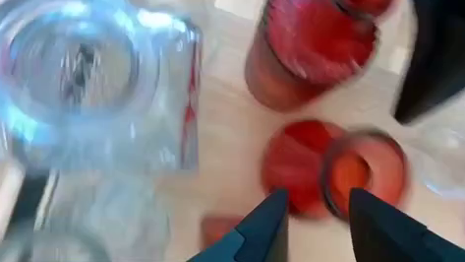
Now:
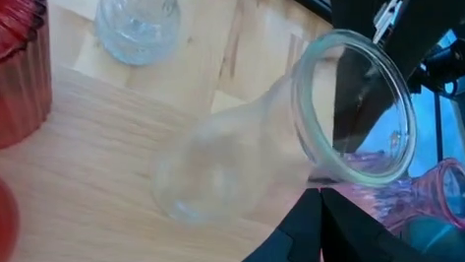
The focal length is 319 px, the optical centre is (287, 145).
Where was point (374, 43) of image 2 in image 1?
out of view
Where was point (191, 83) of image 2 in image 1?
hidden
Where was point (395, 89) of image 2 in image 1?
moved
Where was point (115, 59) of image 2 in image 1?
hidden
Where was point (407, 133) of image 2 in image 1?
moved
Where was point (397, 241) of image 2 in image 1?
on the gripper
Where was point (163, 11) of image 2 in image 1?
out of view
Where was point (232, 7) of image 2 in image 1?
out of view
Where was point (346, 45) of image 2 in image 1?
moved
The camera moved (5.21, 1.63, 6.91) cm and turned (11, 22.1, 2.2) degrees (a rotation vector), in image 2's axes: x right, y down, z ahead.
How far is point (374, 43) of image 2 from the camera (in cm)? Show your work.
In image 1: out of view, so can't triangulate
Depth by eye ≈ 11.3 cm
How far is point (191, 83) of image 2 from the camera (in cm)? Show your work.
In image 1: hidden, so can't triangulate
Depth by eye ≈ 37.1 cm
